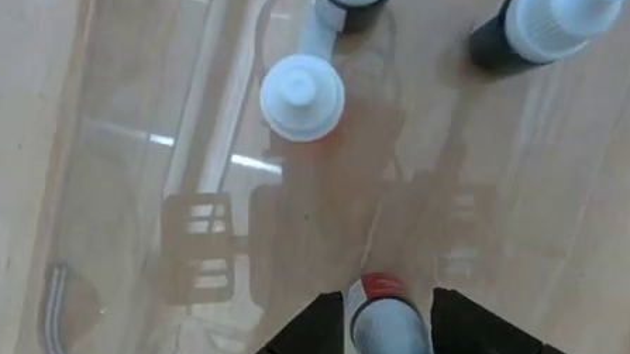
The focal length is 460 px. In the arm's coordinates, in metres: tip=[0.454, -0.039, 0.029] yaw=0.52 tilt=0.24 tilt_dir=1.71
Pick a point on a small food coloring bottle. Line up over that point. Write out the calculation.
Small food coloring bottle: at (389, 343)
Going straight down, the gripper lands at: (384, 301)
Offset right in the image ~ -0.002 m
Offset up in the image ~ -0.002 m
Image right, in the arm's axes = (cos(yaw), sin(yaw)) = (cos(0.52), sin(0.52)) = (0.868, 0.497)
Image up, in the arm's axes = (-sin(yaw), cos(yaw)) = (-0.497, 0.868)
Move = offset right * image right + offset up * image up = -0.002 * (0.868, 0.497) + (-0.002) * (-0.497, 0.868) = (-0.001, -0.003) m
Goal = tip + move = (0.454, -0.039) + (-0.001, -0.003) = (0.453, -0.042) m
Length of the move = sqrt((-0.001)**2 + (-0.003)**2) = 0.003 m
Lined up before moving (within 0.02 m)? 0.003 < 0.02, so yes
